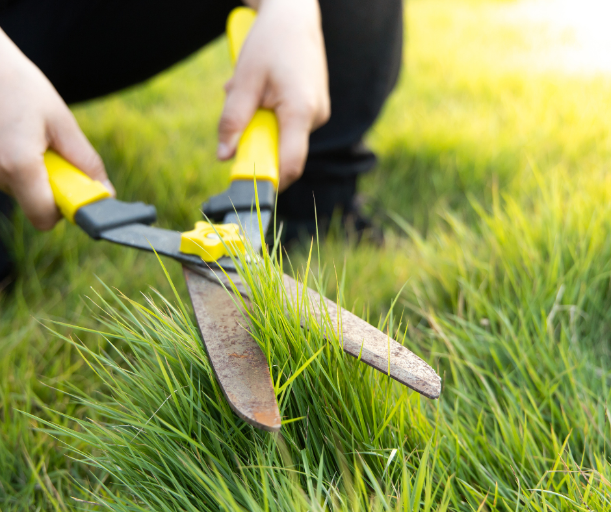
In this picture, how far from the camera is the yellow pivot nut at pixel (212, 240)?
A. 1025 mm
B. 542 mm
-> B.
How much does the black rubber grip at pixel (112, 216) measure along its longest side?
A. 151 mm
B. 72 mm
-> B.
What is the true length of the yellow pivot nut at pixel (212, 240), not its size in pixels?
A. 190 mm
B. 49 mm
C. 97 mm
D. 25 mm
-> B.
